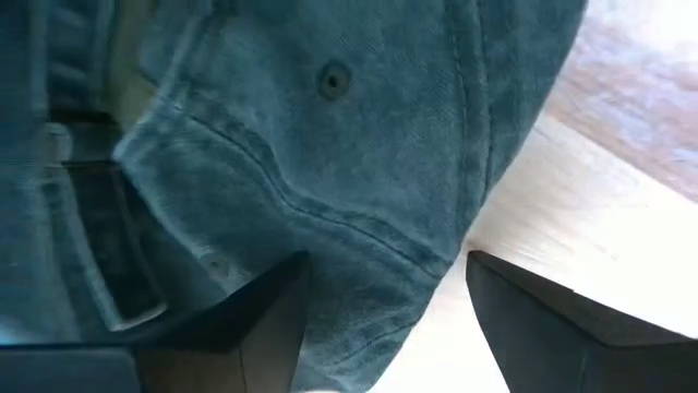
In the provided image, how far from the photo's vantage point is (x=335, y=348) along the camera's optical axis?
4.32 inches

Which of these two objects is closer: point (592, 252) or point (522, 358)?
point (522, 358)

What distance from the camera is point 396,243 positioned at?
101 millimetres

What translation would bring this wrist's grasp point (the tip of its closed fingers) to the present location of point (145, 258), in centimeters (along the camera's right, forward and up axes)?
(-7.6, 0.2, 0.1)

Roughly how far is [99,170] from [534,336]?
4.92 inches

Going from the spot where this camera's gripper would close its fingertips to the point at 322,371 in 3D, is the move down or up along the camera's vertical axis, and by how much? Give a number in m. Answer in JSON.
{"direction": "down", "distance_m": 0.036}

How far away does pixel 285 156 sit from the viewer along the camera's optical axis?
98mm

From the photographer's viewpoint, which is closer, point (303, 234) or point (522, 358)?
point (522, 358)

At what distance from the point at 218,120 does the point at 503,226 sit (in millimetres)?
89

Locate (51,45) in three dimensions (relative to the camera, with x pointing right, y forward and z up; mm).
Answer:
(-84, 98, 44)

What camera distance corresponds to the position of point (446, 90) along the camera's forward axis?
8.6 centimetres

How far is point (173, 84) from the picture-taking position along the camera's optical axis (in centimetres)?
9.8

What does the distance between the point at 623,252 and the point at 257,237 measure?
4.21 inches

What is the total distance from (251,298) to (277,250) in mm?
33

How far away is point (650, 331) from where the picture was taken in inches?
2.30

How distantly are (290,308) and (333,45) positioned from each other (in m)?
0.066

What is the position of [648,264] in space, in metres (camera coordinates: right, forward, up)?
(0.085, 0.101, -0.018)

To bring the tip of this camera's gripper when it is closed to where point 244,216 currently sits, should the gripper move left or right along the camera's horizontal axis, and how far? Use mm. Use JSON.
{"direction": "left", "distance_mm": 42}

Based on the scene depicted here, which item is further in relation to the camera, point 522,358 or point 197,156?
point 197,156

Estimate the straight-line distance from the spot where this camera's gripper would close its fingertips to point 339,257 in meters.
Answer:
0.015

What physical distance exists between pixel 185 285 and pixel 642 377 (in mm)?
114

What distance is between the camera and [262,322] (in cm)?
6.7

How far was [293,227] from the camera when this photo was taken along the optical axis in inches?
4.12

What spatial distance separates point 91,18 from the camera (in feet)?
0.325

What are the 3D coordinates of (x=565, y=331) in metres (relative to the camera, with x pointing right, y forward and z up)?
(0.039, 0.063, -0.024)
